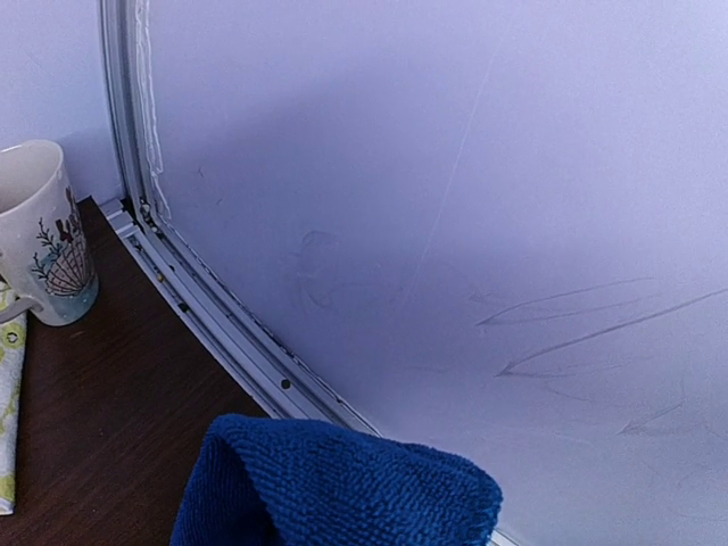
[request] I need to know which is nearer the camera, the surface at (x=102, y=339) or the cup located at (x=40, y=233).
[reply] The cup located at (x=40, y=233).
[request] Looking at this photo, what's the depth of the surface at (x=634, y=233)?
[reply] 4.6 inches.
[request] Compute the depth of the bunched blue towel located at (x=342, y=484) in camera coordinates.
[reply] 2.6 inches.
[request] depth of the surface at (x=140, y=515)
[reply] 7.7 inches.
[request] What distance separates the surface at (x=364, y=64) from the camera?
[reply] 6.2 inches.
